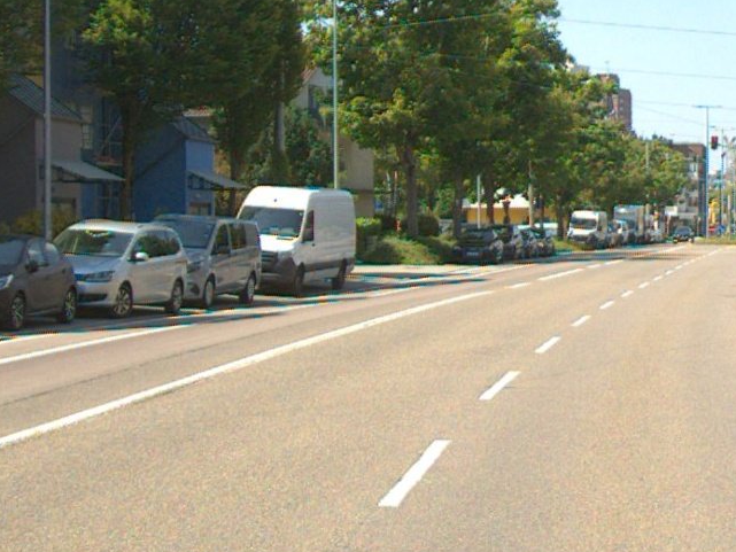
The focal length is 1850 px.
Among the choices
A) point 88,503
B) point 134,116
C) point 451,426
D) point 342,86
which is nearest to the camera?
point 88,503

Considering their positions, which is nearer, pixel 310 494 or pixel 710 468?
pixel 310 494

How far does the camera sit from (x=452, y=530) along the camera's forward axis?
9.28 m

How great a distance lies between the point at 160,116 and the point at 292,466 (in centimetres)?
4164

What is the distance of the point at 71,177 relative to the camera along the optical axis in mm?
48238

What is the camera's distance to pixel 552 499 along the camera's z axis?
1018cm

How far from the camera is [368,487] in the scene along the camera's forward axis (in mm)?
10686

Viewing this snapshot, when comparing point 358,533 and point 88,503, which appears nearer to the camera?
point 358,533

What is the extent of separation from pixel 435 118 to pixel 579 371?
2371 inches

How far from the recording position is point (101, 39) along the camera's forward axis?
5013cm

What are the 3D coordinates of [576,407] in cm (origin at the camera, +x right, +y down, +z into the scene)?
(173, 105, 1534)

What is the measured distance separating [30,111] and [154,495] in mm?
36544

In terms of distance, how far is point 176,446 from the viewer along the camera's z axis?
12717 mm

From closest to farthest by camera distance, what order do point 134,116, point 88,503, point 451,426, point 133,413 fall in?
point 88,503 → point 451,426 → point 133,413 → point 134,116

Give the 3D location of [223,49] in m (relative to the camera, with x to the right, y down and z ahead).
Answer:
(-3.92, -5.91, 51.42)

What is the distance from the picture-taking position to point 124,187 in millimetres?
52854

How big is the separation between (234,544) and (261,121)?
54513 millimetres

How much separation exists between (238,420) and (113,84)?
37.4 meters

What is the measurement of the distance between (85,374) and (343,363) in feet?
8.75

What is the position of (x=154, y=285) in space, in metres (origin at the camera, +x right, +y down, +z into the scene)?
(-4.10, 0.17, 36.82)

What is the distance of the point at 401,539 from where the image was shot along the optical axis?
29.5 feet

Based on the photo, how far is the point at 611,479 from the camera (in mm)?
10939

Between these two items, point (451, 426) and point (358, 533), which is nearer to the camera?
point (358, 533)
